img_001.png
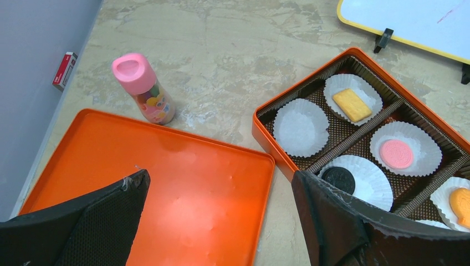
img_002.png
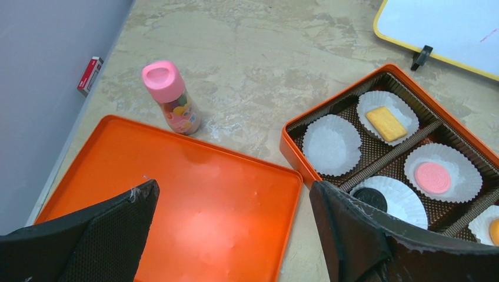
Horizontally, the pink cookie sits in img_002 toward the right.
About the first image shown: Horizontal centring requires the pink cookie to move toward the left.
